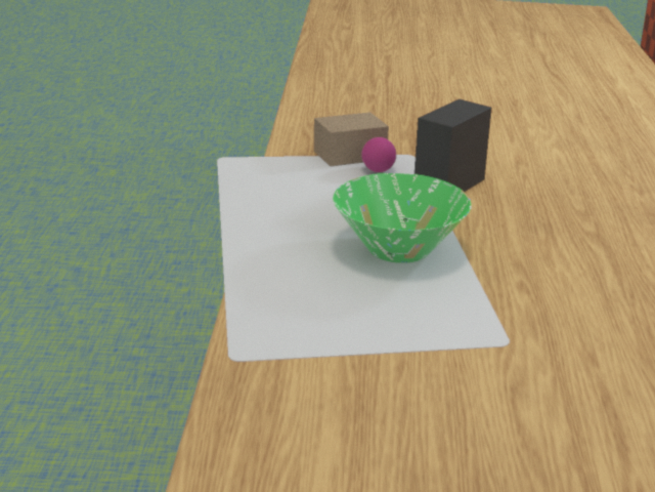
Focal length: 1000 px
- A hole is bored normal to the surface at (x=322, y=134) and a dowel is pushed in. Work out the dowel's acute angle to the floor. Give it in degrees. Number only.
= 1
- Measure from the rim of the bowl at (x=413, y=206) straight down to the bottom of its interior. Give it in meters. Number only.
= 0.050
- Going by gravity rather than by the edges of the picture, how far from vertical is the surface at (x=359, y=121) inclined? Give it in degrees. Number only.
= 90
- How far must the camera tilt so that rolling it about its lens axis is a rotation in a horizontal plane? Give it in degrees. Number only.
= 63
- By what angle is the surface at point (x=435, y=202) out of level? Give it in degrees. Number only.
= 55
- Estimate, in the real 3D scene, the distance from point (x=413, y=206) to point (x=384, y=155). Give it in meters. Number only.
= 0.137
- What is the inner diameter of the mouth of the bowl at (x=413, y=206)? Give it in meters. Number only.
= 0.130
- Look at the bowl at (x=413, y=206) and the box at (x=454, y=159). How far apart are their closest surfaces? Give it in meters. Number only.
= 0.057
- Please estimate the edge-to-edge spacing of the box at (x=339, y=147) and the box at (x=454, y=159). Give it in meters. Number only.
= 0.077
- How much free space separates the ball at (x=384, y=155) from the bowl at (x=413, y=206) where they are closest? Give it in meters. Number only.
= 0.115
